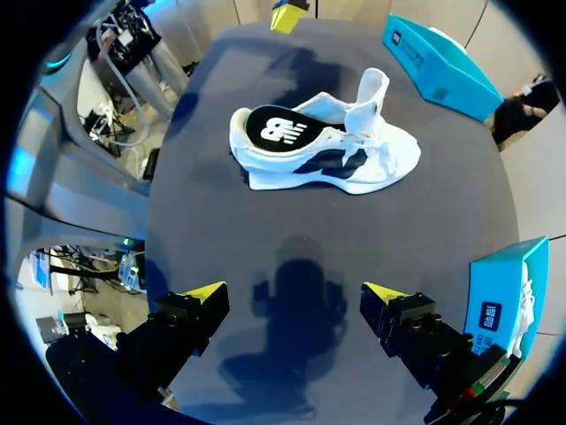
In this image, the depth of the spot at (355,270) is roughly 0.26 metres.
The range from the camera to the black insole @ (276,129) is 0.21 metres.
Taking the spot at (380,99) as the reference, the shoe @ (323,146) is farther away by 0.06 metres.
